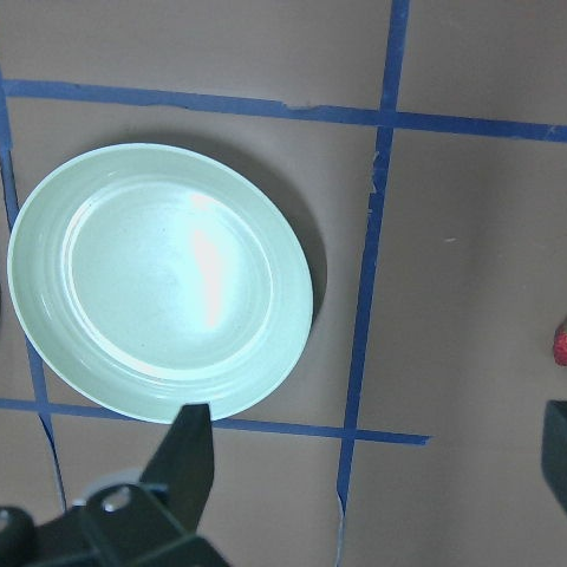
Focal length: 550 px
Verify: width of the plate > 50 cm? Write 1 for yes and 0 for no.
0
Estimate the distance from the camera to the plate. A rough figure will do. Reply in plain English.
37 cm from the camera.
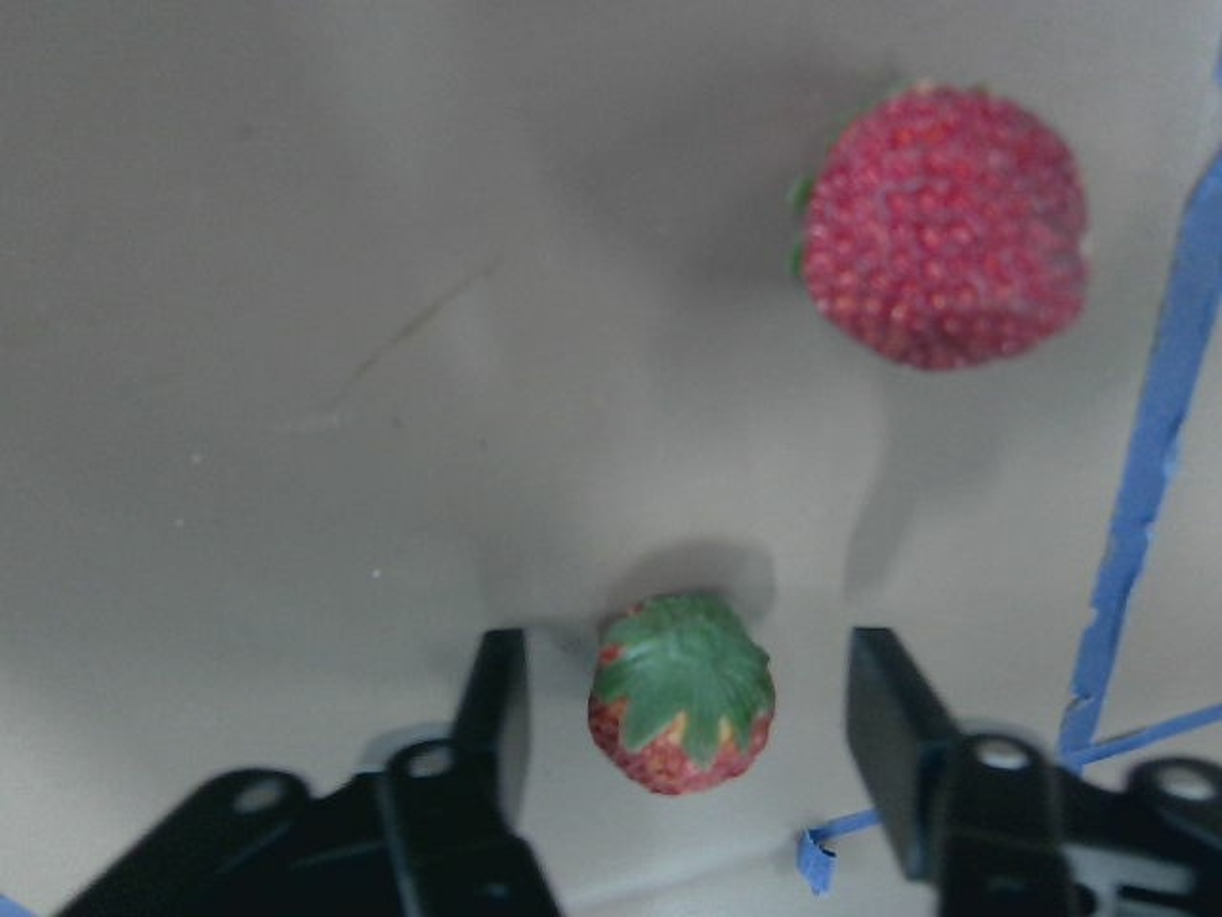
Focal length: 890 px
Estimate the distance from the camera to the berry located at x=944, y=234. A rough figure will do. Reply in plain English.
9 cm from the camera.
